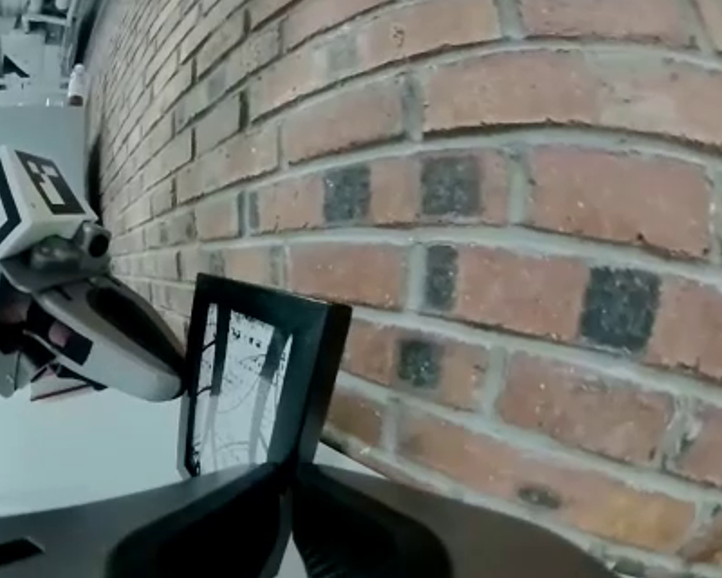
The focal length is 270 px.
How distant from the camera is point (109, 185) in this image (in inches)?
24.24

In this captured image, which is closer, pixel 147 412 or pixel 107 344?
pixel 107 344

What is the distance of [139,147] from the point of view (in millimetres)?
440

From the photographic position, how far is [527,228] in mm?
153

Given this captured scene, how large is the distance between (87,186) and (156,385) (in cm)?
125.0

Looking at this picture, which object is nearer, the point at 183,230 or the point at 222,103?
the point at 222,103

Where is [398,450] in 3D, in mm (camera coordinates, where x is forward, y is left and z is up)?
(204, -36, -130)

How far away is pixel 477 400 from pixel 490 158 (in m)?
0.15

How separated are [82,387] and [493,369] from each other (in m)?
0.51

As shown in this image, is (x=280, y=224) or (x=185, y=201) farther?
(x=185, y=201)

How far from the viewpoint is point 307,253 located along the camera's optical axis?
23.7cm

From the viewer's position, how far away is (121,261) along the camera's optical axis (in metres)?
0.59

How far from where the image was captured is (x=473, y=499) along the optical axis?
0.560 ft

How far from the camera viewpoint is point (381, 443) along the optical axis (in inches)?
8.35

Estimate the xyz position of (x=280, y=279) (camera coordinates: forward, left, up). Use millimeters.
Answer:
(258, 77, 11)

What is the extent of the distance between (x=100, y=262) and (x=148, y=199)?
387 millimetres

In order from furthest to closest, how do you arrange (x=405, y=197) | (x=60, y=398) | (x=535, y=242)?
(x=60, y=398), (x=405, y=197), (x=535, y=242)

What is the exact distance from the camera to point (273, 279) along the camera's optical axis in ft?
0.86

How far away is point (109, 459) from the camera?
157mm

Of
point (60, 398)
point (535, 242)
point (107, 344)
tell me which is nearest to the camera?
point (107, 344)

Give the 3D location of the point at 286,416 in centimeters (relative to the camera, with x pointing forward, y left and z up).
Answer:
(10.3, 3.0, -5.3)

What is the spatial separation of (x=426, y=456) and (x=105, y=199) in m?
1.10

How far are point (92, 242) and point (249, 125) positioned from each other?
19.7cm
